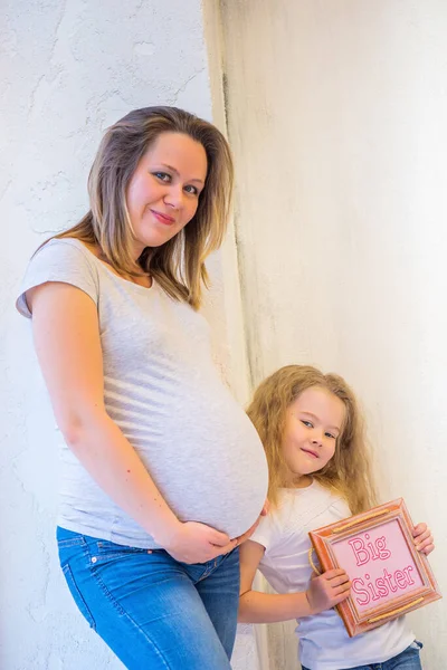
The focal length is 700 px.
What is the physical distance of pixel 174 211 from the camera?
51.9 inches

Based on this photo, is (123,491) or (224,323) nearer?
(123,491)

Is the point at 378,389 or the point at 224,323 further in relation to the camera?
the point at 378,389

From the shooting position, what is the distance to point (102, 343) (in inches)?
46.9

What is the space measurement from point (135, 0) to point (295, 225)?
79cm

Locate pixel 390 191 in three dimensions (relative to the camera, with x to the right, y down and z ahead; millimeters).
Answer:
(515, -443, 2156)

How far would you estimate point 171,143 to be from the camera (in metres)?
1.32

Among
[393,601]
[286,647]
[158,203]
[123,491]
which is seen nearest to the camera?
[123,491]

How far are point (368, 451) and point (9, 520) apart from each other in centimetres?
101

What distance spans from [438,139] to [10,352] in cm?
141

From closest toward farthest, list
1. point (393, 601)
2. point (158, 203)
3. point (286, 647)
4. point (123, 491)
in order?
1. point (123, 491)
2. point (158, 203)
3. point (393, 601)
4. point (286, 647)

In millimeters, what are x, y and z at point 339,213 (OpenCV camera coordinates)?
(360, -377, 2174)

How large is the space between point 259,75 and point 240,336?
0.84 meters

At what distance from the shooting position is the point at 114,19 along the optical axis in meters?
1.76

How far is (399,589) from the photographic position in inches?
62.5

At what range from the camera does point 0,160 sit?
1767 millimetres

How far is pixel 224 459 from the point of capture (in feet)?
4.00

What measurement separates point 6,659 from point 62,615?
176 millimetres

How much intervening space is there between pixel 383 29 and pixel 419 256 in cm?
72

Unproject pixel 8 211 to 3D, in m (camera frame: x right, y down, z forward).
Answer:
(-0.54, -0.31, 1.75)

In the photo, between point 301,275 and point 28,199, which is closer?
point 28,199

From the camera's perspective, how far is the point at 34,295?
45.1 inches

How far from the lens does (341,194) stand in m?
2.18
